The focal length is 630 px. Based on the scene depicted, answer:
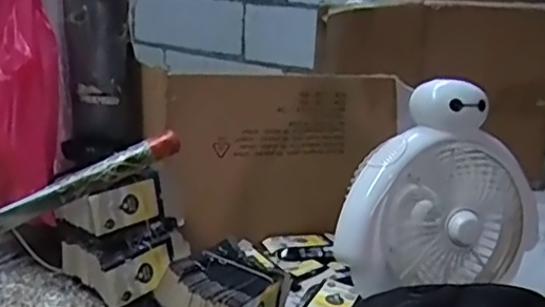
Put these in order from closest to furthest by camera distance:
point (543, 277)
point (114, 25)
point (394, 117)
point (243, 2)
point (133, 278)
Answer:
point (133, 278) → point (114, 25) → point (543, 277) → point (394, 117) → point (243, 2)

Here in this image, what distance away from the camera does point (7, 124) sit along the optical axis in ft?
2.41

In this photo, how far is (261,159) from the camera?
34.53 inches

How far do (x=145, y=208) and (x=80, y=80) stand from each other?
0.19m

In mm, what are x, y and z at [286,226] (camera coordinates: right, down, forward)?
(21, 106, 912)

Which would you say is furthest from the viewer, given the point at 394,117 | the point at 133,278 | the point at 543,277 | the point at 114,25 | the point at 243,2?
the point at 243,2

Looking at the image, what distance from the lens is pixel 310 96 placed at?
907mm

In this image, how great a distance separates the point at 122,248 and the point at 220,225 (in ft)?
0.69

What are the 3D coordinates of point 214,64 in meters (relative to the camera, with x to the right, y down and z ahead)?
(-0.224, -0.341, 2.421)

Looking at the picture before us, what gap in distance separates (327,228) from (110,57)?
0.39 metres

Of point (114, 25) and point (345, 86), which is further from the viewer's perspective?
point (345, 86)

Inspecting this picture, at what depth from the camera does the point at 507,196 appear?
29.59 inches

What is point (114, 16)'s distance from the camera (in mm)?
790

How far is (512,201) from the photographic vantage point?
75.7 cm

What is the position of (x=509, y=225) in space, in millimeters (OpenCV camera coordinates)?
(290, 88, 773)

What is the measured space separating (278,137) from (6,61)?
361mm

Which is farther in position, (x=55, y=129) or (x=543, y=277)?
(x=543, y=277)

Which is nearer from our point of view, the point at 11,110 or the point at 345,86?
the point at 11,110

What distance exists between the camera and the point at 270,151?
2.887 feet

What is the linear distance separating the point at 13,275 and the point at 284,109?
0.42 m

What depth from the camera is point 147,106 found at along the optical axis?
838mm

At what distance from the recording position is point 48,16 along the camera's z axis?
2.521 ft

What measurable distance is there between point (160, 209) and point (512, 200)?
0.42 metres
